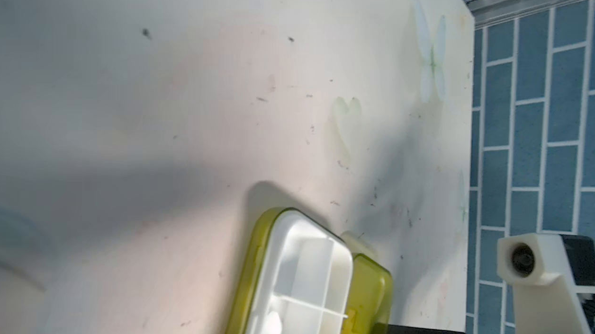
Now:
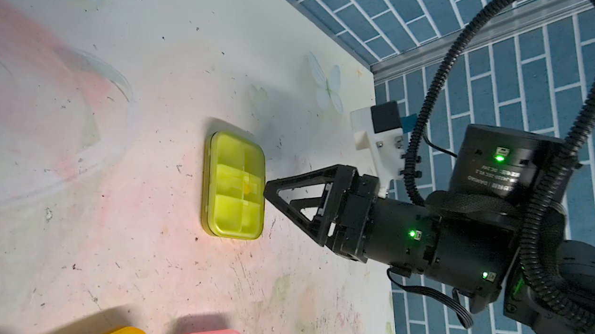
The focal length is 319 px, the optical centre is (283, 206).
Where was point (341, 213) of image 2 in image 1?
moved
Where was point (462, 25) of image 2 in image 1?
out of view
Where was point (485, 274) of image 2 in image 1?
moved
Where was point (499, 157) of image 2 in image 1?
moved
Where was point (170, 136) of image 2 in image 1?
[185, 311]
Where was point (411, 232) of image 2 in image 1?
moved
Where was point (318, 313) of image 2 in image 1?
out of view
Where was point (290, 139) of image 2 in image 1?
[387, 180]
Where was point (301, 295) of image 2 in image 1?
out of view
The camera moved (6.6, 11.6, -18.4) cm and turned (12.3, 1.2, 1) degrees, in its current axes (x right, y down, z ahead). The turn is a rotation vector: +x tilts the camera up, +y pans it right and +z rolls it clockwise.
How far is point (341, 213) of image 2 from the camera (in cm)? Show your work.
In image 1: it moved, so can't triangulate
Estimated depth ~ 25.6 cm
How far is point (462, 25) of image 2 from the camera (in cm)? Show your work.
In image 1: out of view, so can't triangulate
Estimated depth ~ 61.9 cm
